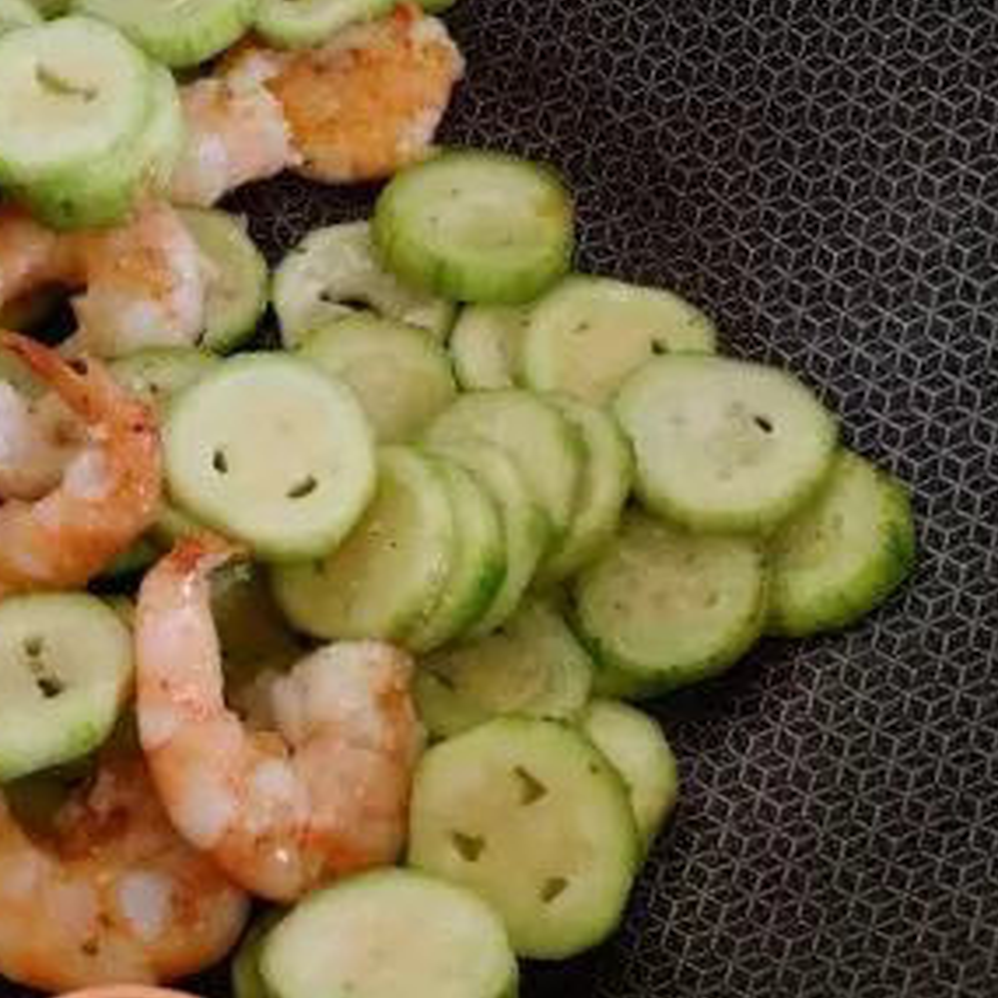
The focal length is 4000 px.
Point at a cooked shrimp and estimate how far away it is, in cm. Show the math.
Location: (281, 765)
Endpoints: (138, 590), (379, 863)
Size in pixels = √((379 − 138)² + (863 − 590)²) = 364 px
Physical size ≈ 5.6 cm
Distance = focal length × physical size ÷ size in pixels = 4000 × 5.6 ÷ 364 = 61.5 cm
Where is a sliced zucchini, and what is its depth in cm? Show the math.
Location: (393, 971)
Endpoints: (264, 961), (516, 982)
Size in pixels = √((516 − 264)² + (982 − 961)²) = 253 px
Physical size ≈ 3.8 cm
Distance = focal length × physical size ÷ size in pixels = 4000 × 3.8 ÷ 253 = 60.1 cm
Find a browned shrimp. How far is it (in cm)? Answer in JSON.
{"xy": [71, 880], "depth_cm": 61.1}
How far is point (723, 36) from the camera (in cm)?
71.0
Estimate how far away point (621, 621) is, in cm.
64.6
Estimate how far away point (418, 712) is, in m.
0.64
